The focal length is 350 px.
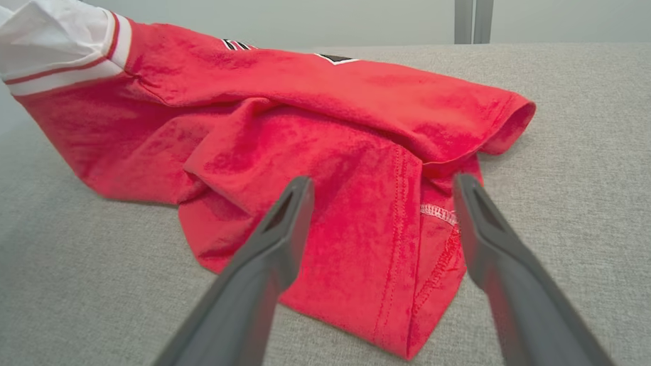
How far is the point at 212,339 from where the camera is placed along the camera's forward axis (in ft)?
0.21

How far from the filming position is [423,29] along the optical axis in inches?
27.84

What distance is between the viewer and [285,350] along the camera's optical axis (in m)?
0.20

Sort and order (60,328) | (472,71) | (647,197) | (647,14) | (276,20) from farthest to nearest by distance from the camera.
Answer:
1. (276,20)
2. (647,14)
3. (472,71)
4. (60,328)
5. (647,197)

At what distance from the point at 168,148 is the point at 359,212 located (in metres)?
0.16

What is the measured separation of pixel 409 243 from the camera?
0.21 meters

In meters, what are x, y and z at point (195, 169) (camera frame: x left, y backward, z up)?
(0.084, -0.241, 0.009)

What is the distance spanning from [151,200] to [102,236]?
44mm

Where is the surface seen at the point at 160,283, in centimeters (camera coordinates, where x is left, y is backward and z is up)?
(10.9, -25.2, -6.7)

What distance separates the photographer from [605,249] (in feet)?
0.61

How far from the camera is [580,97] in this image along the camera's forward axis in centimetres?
28.0

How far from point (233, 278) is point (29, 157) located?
18.15 inches

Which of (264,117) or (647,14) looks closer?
(264,117)

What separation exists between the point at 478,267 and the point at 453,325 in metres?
0.12

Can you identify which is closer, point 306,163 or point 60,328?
point 306,163

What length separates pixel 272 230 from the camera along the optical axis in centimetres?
8.9

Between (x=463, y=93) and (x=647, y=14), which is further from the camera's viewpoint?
(x=647, y=14)

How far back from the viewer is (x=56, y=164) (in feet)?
1.27

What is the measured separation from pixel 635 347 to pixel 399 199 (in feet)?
0.46

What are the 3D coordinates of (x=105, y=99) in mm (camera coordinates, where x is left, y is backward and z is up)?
(169, -285, 64)

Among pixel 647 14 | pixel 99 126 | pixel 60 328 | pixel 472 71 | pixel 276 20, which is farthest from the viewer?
pixel 276 20

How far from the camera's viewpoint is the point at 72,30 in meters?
0.25

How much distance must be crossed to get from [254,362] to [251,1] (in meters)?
0.88
